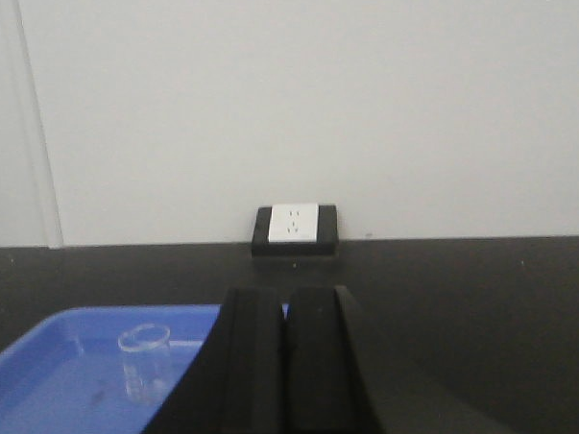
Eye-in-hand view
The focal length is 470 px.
[request] Distance of pixel column 201, row 194 from the lens, in mm?
[reply] Around 908 mm.
[request] Distance of pixel column 229, row 256 from the lens, in mm?
[reply] Around 835 mm.
[request] Distance of pixel column 164, row 173 from the lens, in mm?
[reply] Around 908 mm.
